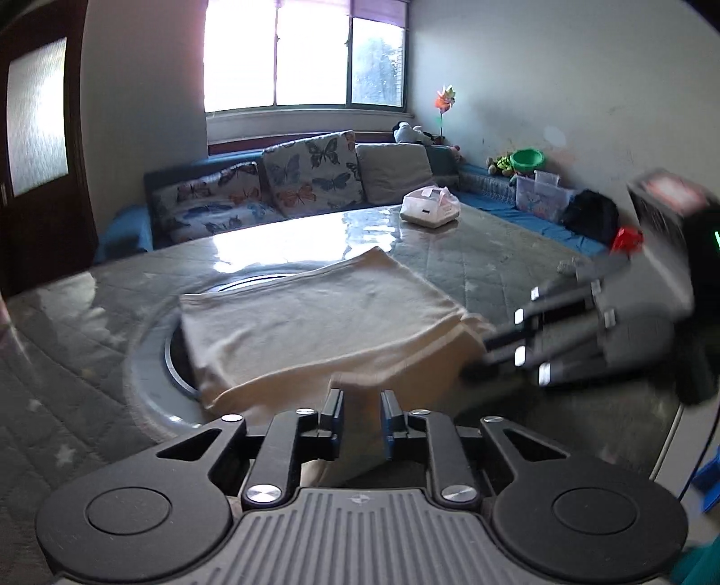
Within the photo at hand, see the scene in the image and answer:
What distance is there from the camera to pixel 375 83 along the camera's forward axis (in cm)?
266.6

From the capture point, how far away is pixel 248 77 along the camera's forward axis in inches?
82.16

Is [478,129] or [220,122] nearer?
[220,122]

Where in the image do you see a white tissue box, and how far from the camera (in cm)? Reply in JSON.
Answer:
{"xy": [430, 207], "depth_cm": 62.2}

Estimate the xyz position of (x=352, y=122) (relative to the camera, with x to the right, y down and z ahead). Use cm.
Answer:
(-7.8, -173.8, 264.1)

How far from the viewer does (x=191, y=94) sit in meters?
1.458

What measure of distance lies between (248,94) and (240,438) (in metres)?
2.915

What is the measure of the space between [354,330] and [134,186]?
6.226 ft

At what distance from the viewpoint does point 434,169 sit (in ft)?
7.768

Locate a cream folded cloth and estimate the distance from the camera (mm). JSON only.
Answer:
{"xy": [315, 324], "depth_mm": 348}

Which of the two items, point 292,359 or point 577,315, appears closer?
point 577,315

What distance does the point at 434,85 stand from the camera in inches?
98.70

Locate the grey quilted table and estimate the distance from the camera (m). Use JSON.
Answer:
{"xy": [495, 257], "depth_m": 0.523}

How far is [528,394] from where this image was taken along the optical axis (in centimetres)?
26.0

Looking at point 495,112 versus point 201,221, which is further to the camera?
point 495,112

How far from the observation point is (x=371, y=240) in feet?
1.848

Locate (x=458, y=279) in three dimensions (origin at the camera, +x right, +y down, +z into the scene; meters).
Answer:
(0.135, -0.050, 0.446)

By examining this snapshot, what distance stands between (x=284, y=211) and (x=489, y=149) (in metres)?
1.737

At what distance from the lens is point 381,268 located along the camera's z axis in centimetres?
44.9

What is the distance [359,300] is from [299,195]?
1639mm
